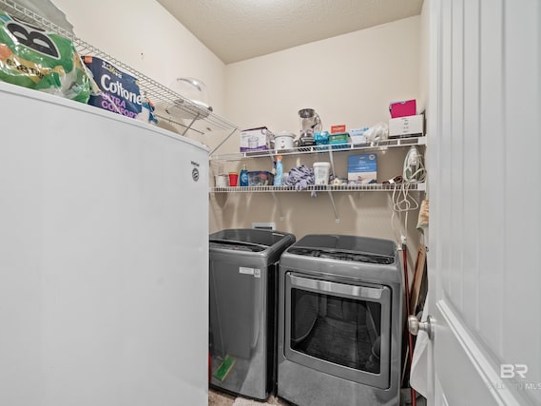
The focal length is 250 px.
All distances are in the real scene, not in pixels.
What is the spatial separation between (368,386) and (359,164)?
1.35 metres

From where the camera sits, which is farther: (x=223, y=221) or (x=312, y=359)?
(x=223, y=221)

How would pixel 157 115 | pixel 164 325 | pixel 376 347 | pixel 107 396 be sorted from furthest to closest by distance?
pixel 157 115 → pixel 376 347 → pixel 164 325 → pixel 107 396

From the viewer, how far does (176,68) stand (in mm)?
1807

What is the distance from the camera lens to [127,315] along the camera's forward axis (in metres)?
0.70

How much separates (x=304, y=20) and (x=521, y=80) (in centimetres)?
192

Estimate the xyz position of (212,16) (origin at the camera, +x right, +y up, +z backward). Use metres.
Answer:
(-0.42, 1.35, -1.76)

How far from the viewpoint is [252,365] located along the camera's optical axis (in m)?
1.44

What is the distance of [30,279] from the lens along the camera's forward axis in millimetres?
495

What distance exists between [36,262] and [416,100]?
7.22 feet

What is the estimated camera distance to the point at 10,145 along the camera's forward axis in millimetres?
466

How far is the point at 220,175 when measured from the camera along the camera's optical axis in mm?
2145

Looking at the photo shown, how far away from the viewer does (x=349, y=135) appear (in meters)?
1.82

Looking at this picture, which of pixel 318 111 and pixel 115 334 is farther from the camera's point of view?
pixel 318 111

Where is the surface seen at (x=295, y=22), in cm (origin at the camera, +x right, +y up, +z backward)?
(18, 134, -184)

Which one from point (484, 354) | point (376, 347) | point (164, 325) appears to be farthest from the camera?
point (376, 347)

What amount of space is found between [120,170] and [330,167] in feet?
5.20

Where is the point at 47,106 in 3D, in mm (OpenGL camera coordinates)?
(-485, 211, -512)

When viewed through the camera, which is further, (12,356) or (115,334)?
(115,334)

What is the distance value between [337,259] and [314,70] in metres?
1.60

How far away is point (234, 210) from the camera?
7.66ft

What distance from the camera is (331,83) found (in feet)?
6.70

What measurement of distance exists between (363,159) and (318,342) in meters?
1.27
